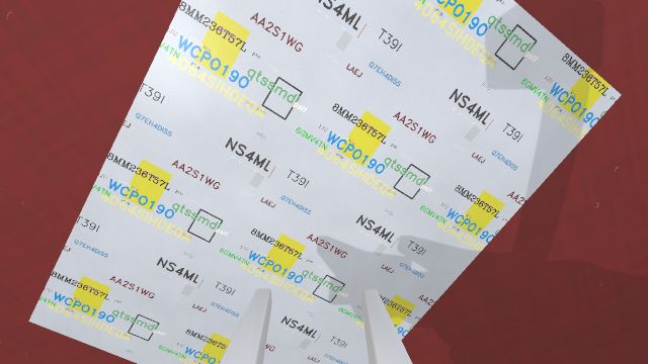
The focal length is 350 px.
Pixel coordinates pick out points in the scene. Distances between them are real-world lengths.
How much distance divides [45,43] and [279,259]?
158 millimetres

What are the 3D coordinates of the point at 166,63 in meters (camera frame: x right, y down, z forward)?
(-0.075, -0.057, 0.169)

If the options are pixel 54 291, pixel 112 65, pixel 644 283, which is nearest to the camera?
pixel 112 65

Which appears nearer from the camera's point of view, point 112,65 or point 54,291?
point 112,65

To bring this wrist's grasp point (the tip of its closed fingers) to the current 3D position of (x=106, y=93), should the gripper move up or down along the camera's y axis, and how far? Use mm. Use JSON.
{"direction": "up", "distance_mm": 91}

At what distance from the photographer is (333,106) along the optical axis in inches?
7.11

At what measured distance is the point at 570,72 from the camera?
182 mm

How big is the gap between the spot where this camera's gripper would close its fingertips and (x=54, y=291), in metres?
0.169

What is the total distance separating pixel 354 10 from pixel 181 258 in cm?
16.4

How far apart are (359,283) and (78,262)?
0.543 ft

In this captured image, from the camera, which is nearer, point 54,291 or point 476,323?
point 54,291

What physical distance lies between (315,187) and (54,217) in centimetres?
14.4

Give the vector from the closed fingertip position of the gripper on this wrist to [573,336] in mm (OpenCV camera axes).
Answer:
(177, 60, 98)

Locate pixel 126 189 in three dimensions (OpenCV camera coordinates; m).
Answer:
(-0.106, 0.004, 0.190)

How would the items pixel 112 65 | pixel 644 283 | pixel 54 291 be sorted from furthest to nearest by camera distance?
1. pixel 644 283
2. pixel 54 291
3. pixel 112 65

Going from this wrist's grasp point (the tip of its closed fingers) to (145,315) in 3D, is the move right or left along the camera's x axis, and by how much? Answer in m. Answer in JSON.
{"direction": "left", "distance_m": 0.108}

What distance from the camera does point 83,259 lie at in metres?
0.203

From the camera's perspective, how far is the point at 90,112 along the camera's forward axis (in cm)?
17.5

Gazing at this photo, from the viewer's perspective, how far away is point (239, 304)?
0.220 meters

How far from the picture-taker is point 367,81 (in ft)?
0.581

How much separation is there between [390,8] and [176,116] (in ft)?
0.383

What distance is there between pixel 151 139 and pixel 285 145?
2.68 inches

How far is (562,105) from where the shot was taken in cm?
18.8

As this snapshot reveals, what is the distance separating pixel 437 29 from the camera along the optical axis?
0.560 ft

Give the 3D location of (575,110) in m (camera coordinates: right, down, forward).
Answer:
(0.135, -0.038, 0.189)

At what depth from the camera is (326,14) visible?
0.165m

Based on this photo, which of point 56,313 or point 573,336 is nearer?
point 56,313
